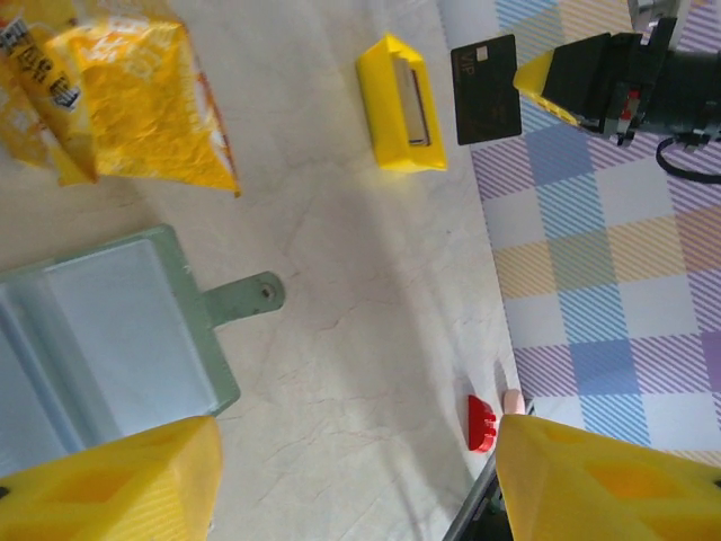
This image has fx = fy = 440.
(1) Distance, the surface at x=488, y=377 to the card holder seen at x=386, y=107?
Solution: about 14.9 inches
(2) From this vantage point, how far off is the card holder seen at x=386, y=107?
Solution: about 16.6 inches
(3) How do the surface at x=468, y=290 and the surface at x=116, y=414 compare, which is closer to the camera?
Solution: the surface at x=116, y=414
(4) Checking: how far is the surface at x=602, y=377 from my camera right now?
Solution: about 27.6 inches
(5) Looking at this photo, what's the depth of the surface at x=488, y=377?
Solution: about 23.6 inches
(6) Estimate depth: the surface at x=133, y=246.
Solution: about 8.3 inches
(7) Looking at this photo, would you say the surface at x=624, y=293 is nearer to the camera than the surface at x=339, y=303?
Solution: no
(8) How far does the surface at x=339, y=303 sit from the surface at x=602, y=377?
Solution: about 21.9 inches
